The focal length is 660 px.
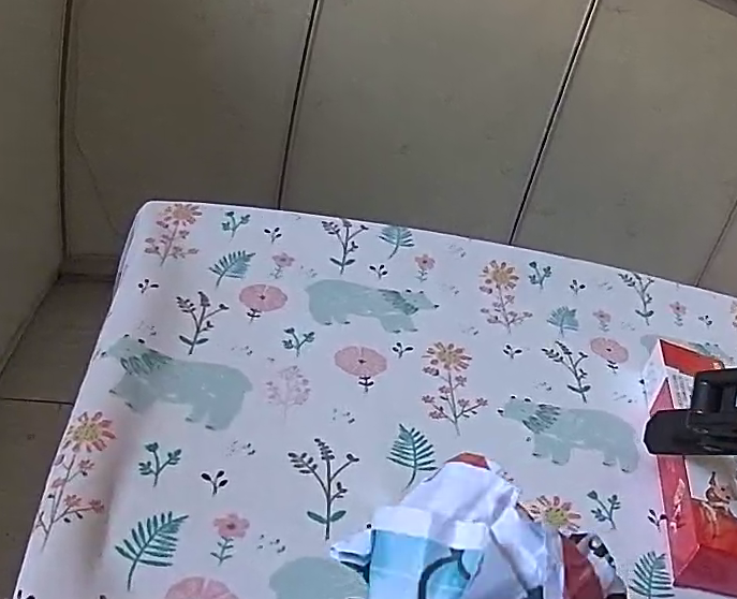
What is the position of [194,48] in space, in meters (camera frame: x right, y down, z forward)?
(-0.270, -0.385, 0.932)

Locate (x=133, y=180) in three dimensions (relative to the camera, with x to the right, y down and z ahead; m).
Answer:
(-0.390, -0.208, 1.042)

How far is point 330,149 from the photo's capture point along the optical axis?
40.84 inches

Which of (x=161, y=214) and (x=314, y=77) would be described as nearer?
(x=161, y=214)

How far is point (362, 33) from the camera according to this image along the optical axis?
36.86 inches

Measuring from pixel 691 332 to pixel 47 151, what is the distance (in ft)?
3.11

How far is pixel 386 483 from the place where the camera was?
9.18 inches

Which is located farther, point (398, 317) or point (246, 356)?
point (398, 317)

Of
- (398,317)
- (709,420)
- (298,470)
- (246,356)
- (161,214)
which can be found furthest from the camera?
(161,214)

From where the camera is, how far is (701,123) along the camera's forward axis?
1005mm

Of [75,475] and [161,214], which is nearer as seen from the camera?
[75,475]

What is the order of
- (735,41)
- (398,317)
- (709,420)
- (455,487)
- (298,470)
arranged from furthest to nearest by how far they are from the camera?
(735,41)
(398,317)
(298,470)
(709,420)
(455,487)

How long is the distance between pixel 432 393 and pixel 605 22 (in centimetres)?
86.5

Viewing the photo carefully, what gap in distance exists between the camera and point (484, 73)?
97.3 centimetres

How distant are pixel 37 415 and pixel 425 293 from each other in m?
0.76

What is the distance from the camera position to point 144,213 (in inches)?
13.94

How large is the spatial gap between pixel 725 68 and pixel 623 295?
0.81 meters

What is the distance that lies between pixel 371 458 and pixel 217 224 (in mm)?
172

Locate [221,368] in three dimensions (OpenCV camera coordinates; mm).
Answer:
(-62, 27, 272)

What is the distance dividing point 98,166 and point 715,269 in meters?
1.13

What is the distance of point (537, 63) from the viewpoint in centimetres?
96.4

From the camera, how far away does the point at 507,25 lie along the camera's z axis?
93.0 cm

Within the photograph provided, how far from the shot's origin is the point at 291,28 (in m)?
0.93
